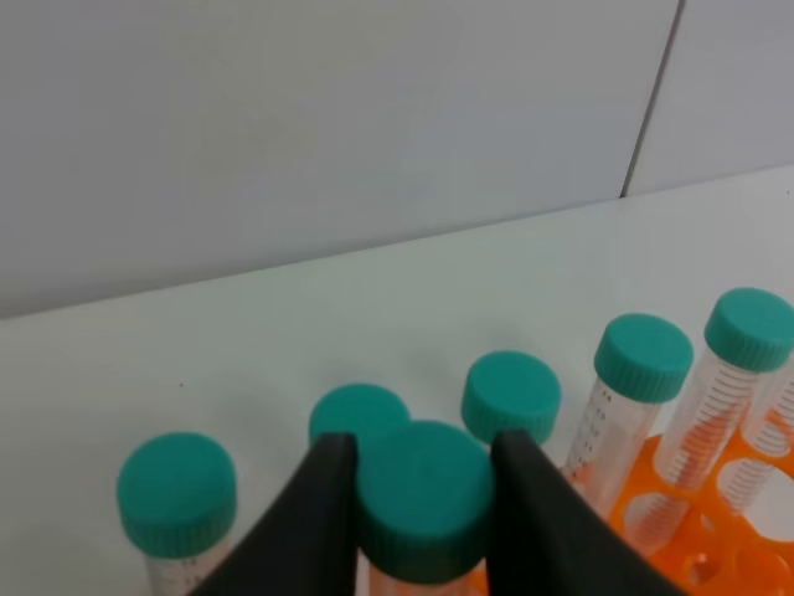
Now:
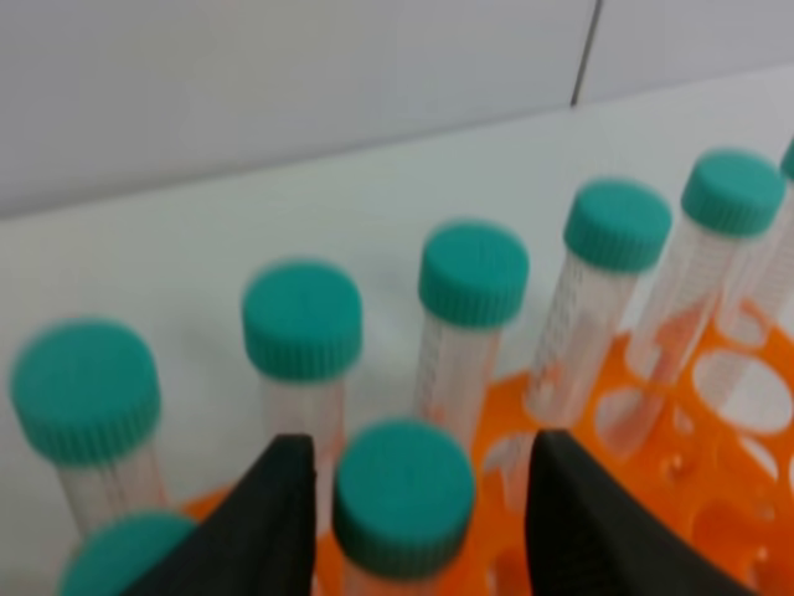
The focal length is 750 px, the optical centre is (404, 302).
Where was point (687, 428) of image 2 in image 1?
[710, 530]
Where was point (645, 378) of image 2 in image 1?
[672, 481]
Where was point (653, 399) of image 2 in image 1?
[677, 502]
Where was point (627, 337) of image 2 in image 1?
[657, 439]
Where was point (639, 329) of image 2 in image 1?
[668, 435]
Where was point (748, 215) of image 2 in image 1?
[766, 351]
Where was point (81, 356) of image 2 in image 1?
[175, 465]
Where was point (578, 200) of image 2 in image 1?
[608, 333]
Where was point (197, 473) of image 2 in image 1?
hidden
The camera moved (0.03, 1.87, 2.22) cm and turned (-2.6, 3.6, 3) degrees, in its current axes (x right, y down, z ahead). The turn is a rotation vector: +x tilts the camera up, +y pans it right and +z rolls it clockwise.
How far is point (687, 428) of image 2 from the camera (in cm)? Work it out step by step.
Match in image 1: (710, 530)
Lens distortion: small
Without the rotation = (710, 530) rotated by (2.6, -3.6, -3) degrees = (663, 474)
Shift in y = 474 - 428 = 46 px
Pixels from centre = 474 - 302 = 172 px
Depth = (focal length · move down - pixels from centre · move ahead) / shift = (750 · 1.87 - 172 · 2.22) / 46 = (1402.5 - 381.84) / 46 = 1020.66 / 46 = 22.2 cm
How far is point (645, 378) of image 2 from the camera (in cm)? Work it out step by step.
Match in image 1: (672, 481)
Lens distortion: small
Without the rotation = (672, 481) rotated by (2.6, -3.6, -3) degrees = (626, 430)
Shift in y = 430 - 378 = 52 px
Pixels from centre = 430 - 302 = 128 px
Depth = (focal length · move down - pixels from centre · move ahead) / shift = (750 · 1.87 - 128 · 2.22) / 52 = (1402.5 - 284.16) / 52 = 1118.34 / 52 = 21.5 cm
